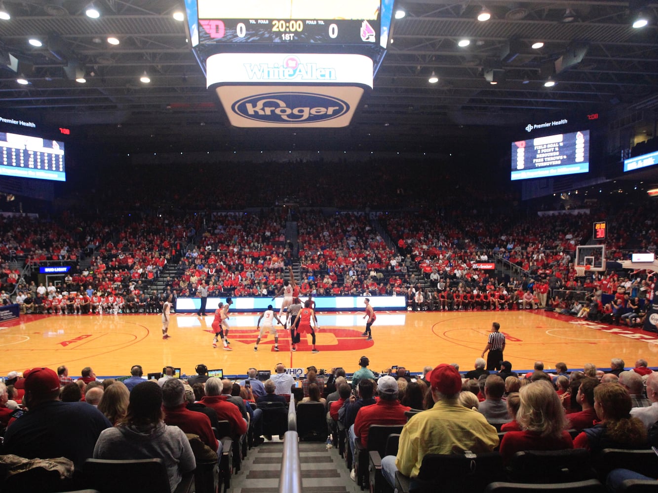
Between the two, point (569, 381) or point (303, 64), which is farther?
point (303, 64)

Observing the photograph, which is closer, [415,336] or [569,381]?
[569,381]

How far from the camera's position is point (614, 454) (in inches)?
115

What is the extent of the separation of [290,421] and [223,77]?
7.75m

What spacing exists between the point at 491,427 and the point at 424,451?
50 cm

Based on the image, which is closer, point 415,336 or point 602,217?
point 415,336

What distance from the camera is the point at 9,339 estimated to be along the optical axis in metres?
15.2

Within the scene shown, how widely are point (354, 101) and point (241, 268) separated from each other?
652 inches

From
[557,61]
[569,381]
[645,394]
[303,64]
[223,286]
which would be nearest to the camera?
[569,381]

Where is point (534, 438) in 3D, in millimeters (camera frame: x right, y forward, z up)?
(1277, 2822, -1198)

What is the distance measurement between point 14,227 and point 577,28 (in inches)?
1296

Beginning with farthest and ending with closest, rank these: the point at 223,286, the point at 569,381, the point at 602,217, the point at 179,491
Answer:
the point at 602,217, the point at 223,286, the point at 569,381, the point at 179,491

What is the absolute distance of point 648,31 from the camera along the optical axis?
17324mm

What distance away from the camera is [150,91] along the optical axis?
74.9ft

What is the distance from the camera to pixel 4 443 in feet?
8.94

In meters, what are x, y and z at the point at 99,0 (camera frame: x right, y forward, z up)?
(-7.54, 13.88, 8.07)

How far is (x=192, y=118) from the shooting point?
2826 cm

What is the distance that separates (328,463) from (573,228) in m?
29.2

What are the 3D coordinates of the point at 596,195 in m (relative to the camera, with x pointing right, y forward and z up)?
(18.79, 32.21, 3.58)

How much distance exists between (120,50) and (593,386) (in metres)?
19.0

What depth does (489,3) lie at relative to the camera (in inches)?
585

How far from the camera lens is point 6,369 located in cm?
1117

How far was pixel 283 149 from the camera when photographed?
125 feet
